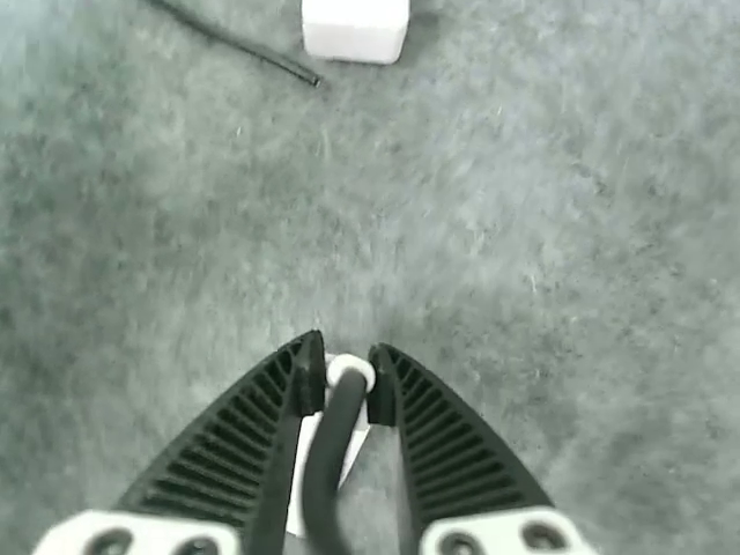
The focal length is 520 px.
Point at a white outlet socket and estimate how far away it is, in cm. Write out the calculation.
Location: (353, 28)
Opposite edges: (303, 32), (406, 32)
Size in the image = 406 - 303 = 103 px
True size ~ 2.9 cm
Depth = focal length * true size / size in the image = 520 * 2.9 / 103 = 14.6 cm
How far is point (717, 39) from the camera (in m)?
0.152
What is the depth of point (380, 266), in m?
0.156
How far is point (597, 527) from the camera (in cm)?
16.4
